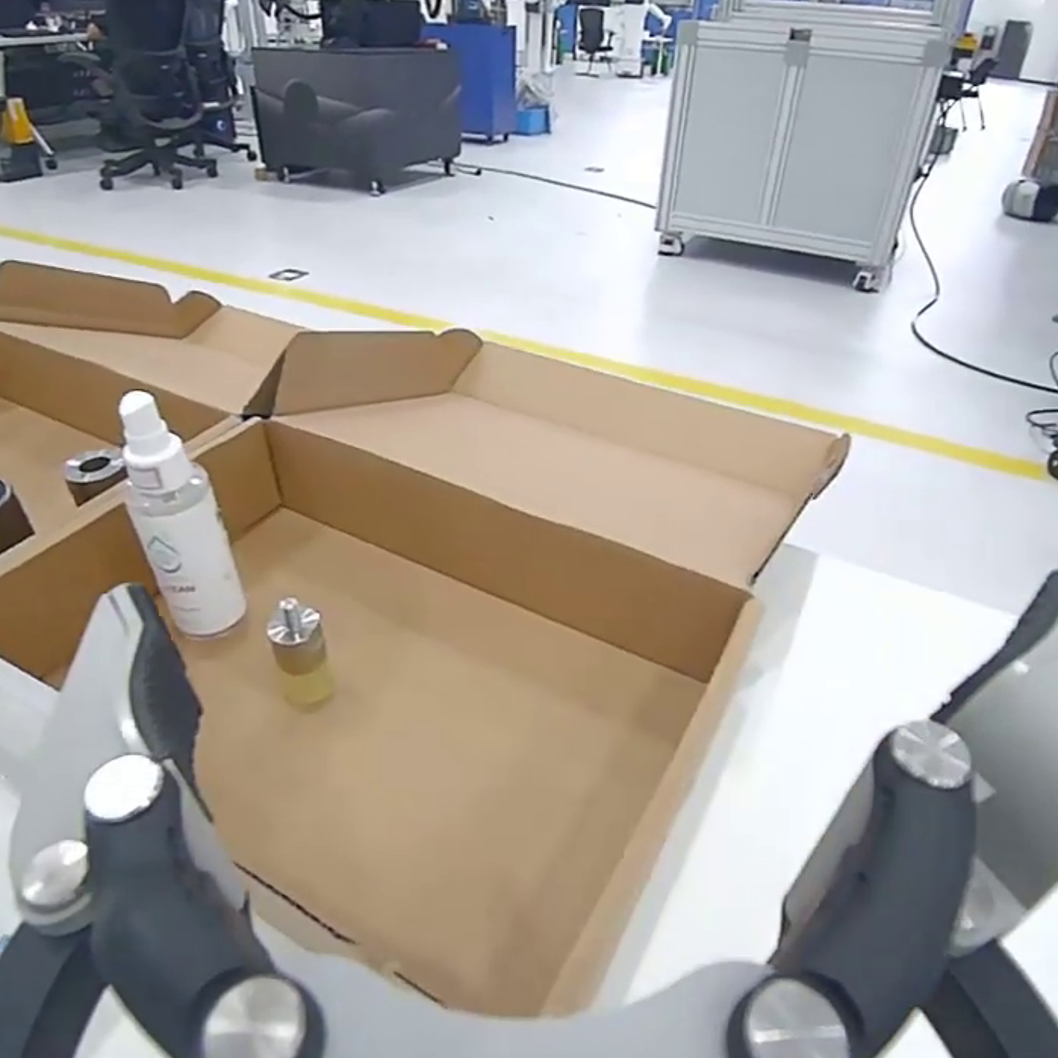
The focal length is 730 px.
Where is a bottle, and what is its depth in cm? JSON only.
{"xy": [170, 527], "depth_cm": 35.0}
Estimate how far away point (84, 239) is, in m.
3.019
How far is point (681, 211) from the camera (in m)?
3.141
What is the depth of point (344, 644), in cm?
40.0
